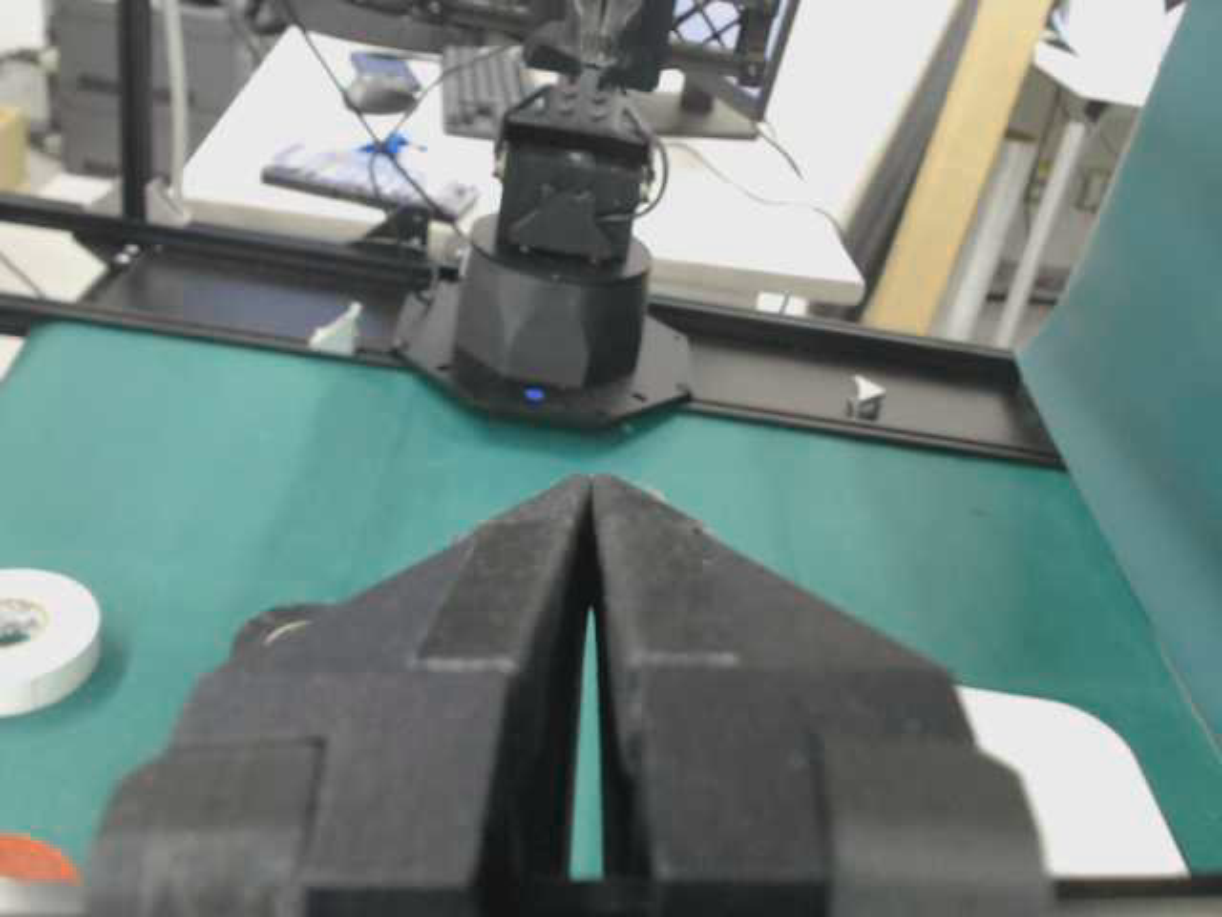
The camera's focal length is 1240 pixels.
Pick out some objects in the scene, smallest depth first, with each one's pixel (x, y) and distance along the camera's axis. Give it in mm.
- white tape roll: [50, 623]; 527 mm
- black round object: [560, 323]; 764 mm
- computer mouse: [369, 94]; 1380 mm

